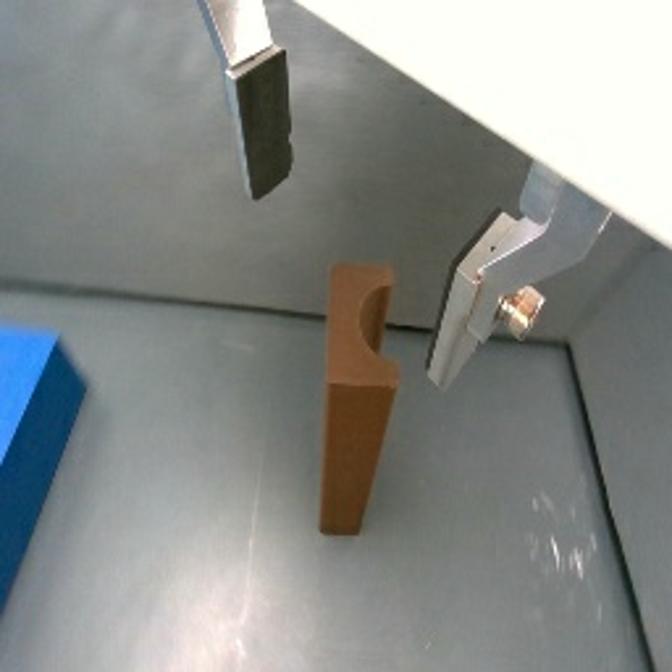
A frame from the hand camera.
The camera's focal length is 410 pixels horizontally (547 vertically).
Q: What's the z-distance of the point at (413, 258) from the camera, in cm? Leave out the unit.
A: 34.1
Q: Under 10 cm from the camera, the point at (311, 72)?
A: no
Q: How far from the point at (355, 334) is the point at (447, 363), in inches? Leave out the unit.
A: 1.7
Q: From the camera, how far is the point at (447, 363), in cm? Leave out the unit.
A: 13.7
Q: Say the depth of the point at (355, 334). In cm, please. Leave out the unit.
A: 16.8
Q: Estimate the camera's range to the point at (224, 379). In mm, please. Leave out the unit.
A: 330
